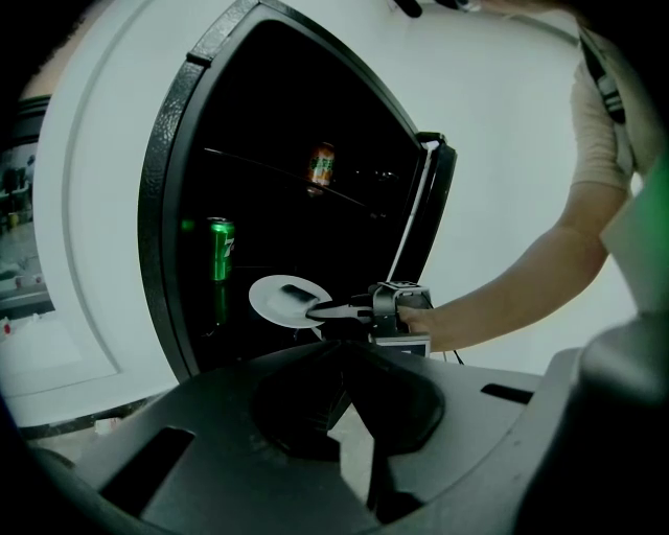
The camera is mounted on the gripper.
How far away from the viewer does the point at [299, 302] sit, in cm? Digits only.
26.6
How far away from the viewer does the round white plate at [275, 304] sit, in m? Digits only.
0.248
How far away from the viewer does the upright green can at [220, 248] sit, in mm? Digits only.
237
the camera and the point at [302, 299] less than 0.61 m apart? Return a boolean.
true
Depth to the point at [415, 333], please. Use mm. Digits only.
141
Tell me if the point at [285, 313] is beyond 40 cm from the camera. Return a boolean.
false
